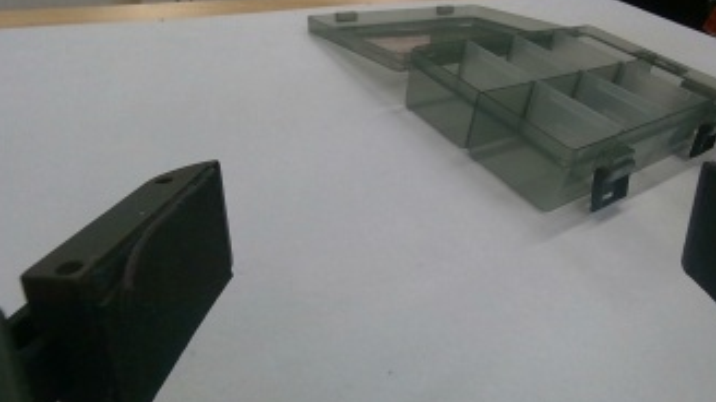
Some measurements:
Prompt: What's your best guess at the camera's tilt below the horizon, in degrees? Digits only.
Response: 40

